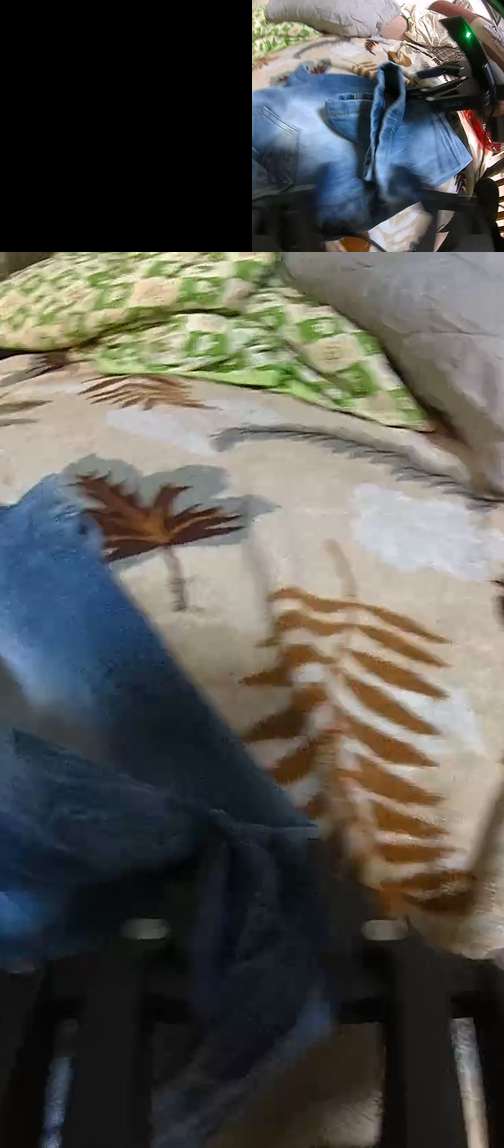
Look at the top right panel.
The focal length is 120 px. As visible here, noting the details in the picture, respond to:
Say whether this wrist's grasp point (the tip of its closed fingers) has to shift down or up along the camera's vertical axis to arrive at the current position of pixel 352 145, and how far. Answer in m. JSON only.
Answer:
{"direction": "up", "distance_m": 0.021}

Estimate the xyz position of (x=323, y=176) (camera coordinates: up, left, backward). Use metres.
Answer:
(-0.049, 0.052, -0.100)

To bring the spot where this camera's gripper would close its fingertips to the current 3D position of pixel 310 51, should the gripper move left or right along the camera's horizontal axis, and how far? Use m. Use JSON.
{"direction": "left", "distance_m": 0.164}

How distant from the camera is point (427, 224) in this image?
0.12 metres

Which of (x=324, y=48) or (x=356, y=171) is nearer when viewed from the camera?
(x=356, y=171)

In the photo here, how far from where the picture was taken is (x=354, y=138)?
126 millimetres

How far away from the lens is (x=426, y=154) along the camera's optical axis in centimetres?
14.2

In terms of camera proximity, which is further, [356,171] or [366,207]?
[356,171]

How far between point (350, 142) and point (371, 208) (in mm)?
74

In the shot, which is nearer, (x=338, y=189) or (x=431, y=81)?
(x=338, y=189)

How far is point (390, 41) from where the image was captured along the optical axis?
433 mm

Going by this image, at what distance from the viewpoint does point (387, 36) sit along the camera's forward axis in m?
0.49

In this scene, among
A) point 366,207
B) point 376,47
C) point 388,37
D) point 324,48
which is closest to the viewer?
point 366,207

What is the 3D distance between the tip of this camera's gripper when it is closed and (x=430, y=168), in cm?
8.0

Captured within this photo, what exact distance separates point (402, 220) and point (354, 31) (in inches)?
19.32

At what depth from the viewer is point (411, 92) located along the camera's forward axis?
18.2 cm

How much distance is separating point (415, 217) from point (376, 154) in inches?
4.22

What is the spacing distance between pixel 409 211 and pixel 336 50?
0.38m

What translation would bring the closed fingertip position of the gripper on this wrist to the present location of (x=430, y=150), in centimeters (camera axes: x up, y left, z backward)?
(1.1, -8.3, -1.9)

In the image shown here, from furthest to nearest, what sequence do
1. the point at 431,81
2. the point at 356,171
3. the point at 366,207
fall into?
the point at 431,81 → the point at 356,171 → the point at 366,207

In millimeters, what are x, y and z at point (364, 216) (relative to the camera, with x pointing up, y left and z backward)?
(-88, 11, -91)

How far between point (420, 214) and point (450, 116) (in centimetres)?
18.6

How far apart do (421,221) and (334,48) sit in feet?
1.41

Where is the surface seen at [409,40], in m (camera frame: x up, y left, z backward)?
(0.488, -0.190, -0.537)

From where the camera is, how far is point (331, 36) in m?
0.32

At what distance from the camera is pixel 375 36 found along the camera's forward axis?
0.39 metres

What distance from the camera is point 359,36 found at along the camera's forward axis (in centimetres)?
32.8
